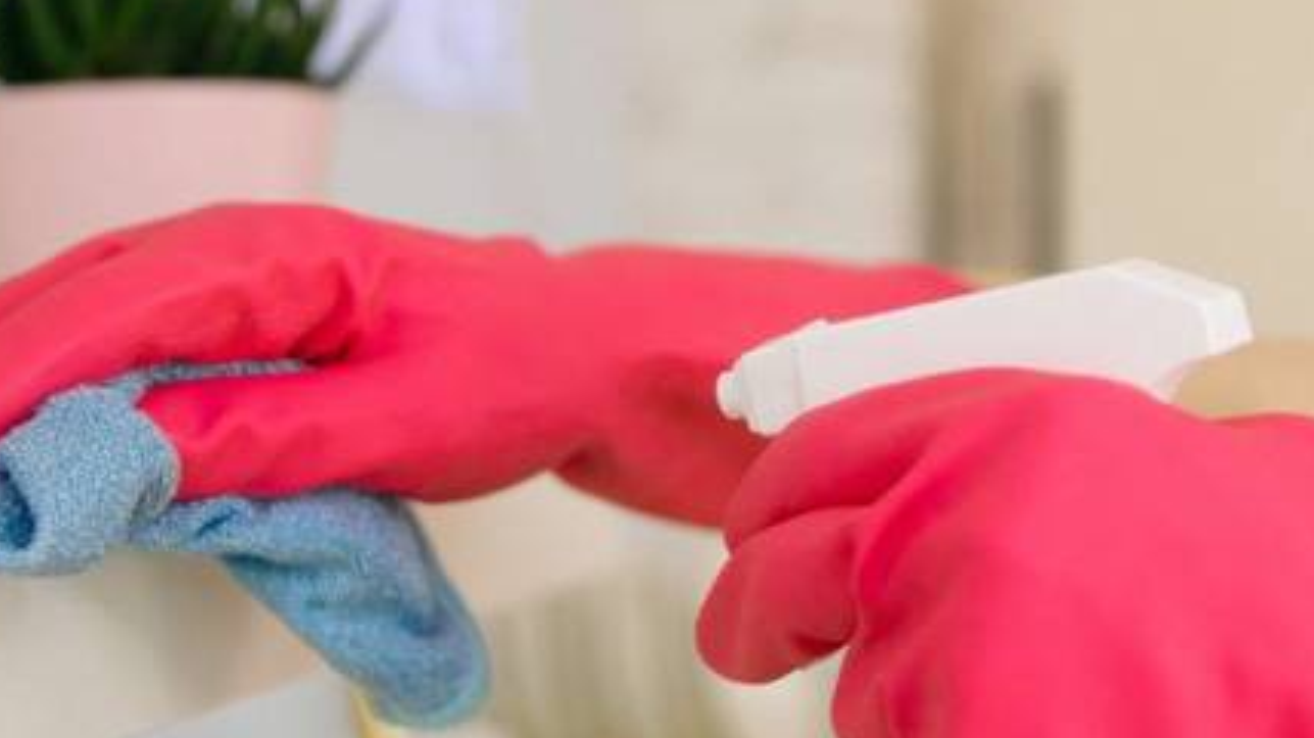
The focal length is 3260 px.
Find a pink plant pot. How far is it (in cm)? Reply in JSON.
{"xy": [120, 160], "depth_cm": 83.7}
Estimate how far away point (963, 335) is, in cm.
62.4
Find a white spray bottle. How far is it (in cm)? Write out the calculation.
Position in the image: (1000, 335)
Opposite edges: (718, 384), (1245, 310)
Size in the image = sqrt((1245 - 718)^2 + (384 - 310)^2) = 532 px
Physical size: about 10.1 cm
Distance from the camera = focal length * physical size / size in the image = 3260 * 10.1 / 532 = 61.9 cm
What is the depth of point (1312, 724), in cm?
56.0
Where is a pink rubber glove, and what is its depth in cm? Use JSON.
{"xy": [384, 353], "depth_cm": 70.5}
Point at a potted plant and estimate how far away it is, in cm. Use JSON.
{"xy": [133, 50], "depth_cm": 85.9}
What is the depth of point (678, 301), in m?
0.755
